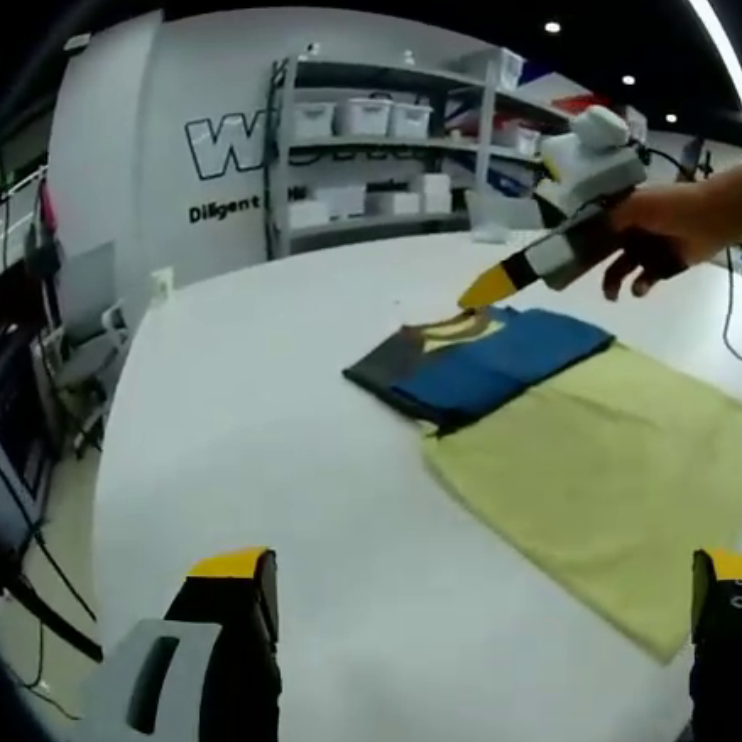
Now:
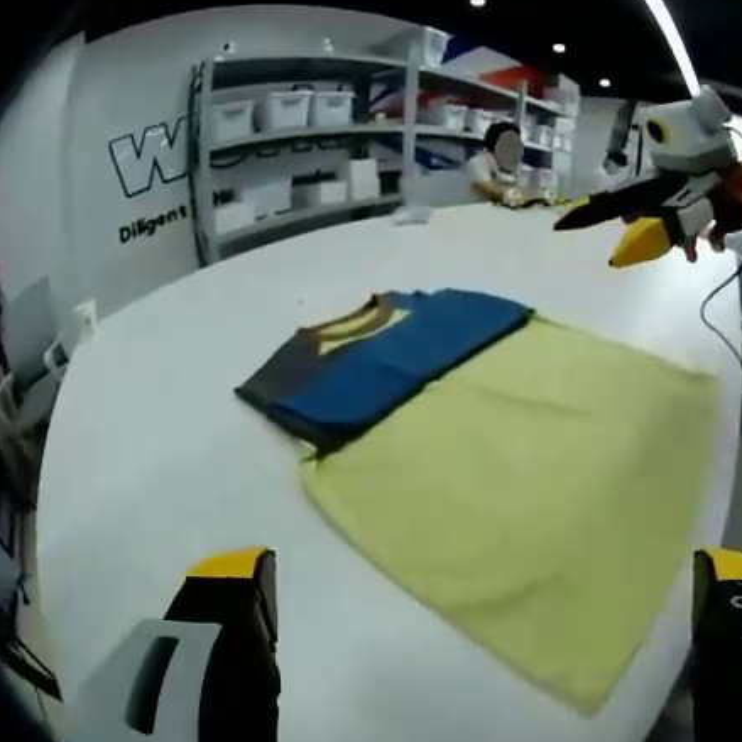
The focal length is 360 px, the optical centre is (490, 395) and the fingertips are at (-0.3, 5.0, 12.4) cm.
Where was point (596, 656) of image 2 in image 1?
[670, 617]
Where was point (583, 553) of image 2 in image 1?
[659, 536]
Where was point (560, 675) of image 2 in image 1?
[643, 627]
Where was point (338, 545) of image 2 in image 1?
[458, 509]
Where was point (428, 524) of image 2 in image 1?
[536, 500]
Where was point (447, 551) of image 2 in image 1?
[552, 522]
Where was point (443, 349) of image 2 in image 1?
[540, 360]
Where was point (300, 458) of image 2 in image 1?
[421, 435]
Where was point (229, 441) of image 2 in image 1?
[341, 415]
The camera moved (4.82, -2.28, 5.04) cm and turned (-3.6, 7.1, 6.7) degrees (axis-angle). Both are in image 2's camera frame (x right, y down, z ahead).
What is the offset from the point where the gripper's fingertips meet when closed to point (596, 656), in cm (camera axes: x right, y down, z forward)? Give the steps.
In image 1: (670, 617)
Lens distortion: too large to triangulate
Depth ≈ 14.6 cm
Right of the camera ≈ 5.5 cm
Down from the camera ≈ 13.7 cm
Offset = (right, down, depth) − fingertips = (5.5, 13.7, 14.6) − (-0.3, 5.0, 12.4) = (5.8, 8.7, 2.2) cm
Is that point where the fingertips would close? no
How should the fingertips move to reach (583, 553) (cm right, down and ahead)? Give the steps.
In image 1: (659, 536)
Lens distortion: noticeable, but triangulation still works here
Corrected for the turn = (659, 536) rotated by (3.6, -7.1, -6.7) degrees = (617, 488)
Shift in y = 488 − 553 = -65 px
Pixels from centre = 488 − 395 = 93 px
Depth = (focal length × move down − pixels from centre × move ahead) / shift = (360 × (-2.28) − 93 × 5.04) / (-65) = (-820.8 − 468.72) / (-65) = -1289.52 / (-65) = 19.8 cm
Right of the camera ≈ 5.7 cm
Down from the camera ≈ 9.6 cm
Offset = (right, down, depth) − fingertips = (5.7, 9.6, 19.8) − (-0.3, 5.0, 12.4) = (6.0, 4.6, 7.4) cm
Is that point where the fingertips would close? no
